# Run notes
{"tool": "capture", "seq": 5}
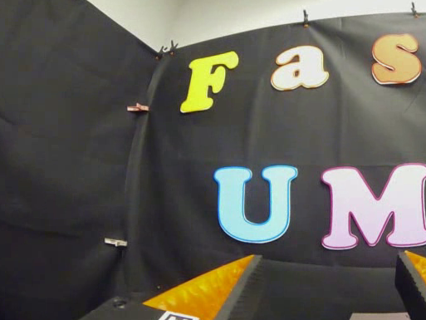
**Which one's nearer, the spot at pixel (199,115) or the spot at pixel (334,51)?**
Going with the spot at pixel (334,51).

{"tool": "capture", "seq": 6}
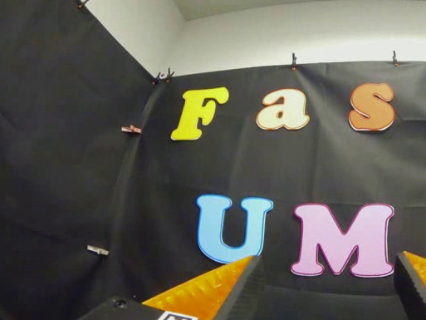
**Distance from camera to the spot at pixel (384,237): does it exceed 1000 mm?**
No.

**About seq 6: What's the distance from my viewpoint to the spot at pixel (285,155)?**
The depth is 1048 mm.

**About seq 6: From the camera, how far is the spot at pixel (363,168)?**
875 mm, roughly.

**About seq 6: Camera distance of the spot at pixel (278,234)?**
Maybe 922 mm.

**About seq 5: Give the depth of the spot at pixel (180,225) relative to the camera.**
Somewhere near 1083 mm.

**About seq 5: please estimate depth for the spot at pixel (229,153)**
The depth is 1040 mm.

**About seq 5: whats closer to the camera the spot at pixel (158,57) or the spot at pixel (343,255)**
Looks like the spot at pixel (343,255).

